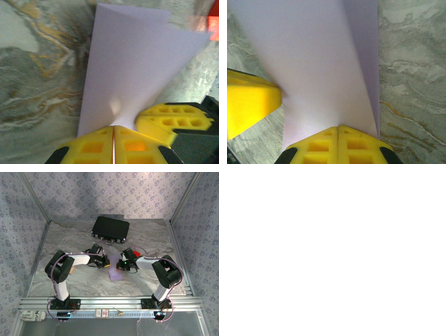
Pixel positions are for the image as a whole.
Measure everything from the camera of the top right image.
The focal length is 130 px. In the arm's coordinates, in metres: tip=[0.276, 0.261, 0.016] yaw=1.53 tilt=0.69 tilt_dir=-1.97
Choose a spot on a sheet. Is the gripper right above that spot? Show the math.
Sheet: at (319, 61)
Spot straight below the gripper: (339, 131)
Gap right in the picture: about -0.013 m
Gap up in the picture: about 0.050 m
Picture right, in the arm's axes = (cos(yaw), sin(yaw)) = (cos(1.53), sin(1.53)) = (0.041, 0.999)
Picture up, in the arm's axes = (-sin(yaw), cos(yaw)) = (-0.999, 0.041)
Move = gap right * picture right + gap up * picture up = -0.013 * (0.041, 0.999) + 0.050 * (-0.999, 0.041) = (-0.050, -0.011) m
Goal = tip + move = (0.276, 0.261) + (-0.050, -0.011) = (0.226, 0.250) m
Length of the move = sqrt((-0.050)^2 + (-0.011)^2) = 0.051 m
Lined up (within 0.02 m)? 0.051 >= 0.02, so no
